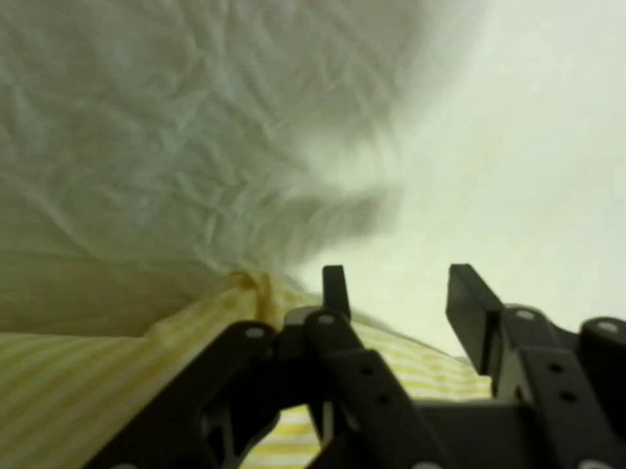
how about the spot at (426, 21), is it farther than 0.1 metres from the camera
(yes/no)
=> Yes
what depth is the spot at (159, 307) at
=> About 0.22 metres
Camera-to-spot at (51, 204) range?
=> About 0.18 metres
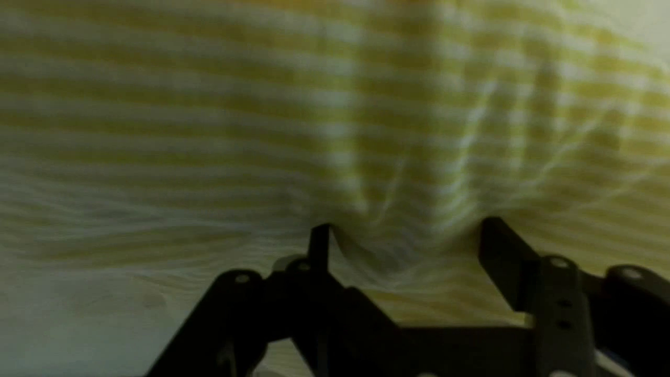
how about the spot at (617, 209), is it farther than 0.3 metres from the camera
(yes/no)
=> No
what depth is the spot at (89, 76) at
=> About 0.11 metres
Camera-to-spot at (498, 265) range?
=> About 0.15 metres
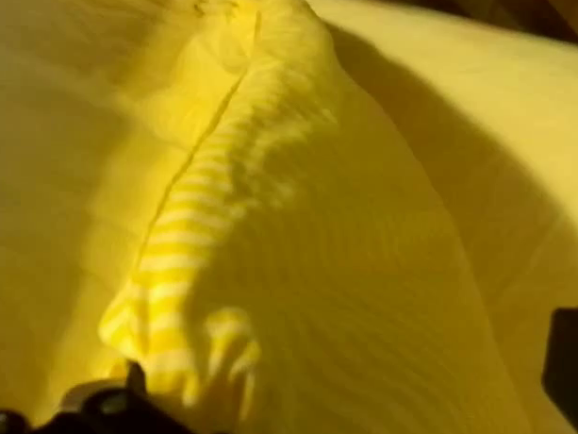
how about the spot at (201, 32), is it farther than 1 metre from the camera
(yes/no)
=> No
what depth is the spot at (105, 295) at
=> About 0.68 metres
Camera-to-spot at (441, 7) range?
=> About 0.53 metres
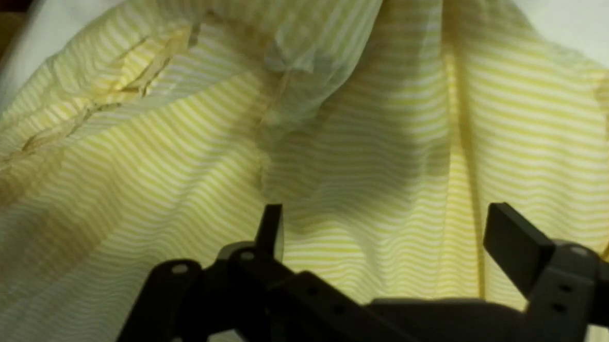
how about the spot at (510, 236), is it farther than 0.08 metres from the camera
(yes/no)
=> Yes
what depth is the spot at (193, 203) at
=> About 0.34 metres
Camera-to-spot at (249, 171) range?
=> About 0.32 metres
